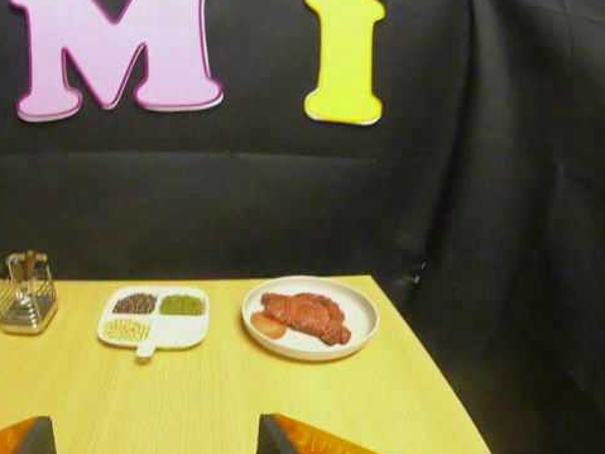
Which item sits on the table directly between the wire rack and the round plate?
The white divided dish sits between the wire rack and the round plate.

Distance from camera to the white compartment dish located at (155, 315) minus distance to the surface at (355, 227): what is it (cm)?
Estimated -29.2 centimeters.

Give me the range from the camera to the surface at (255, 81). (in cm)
67.9 centimeters, roughly.

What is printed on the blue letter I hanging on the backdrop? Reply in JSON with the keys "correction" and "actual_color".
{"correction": "The letter I is not blue, and it looks plain with nothing printed on it.", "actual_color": "yellow"}

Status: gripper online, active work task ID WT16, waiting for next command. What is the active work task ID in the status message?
WT16

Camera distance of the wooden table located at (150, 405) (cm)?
About 39.8 centimeters.

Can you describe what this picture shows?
A light wood table holds a small wire rack, a divided dish of what look like grains or seeds, and a plate of reddish-brown food, in front of a black backdrop with large colorful letters.

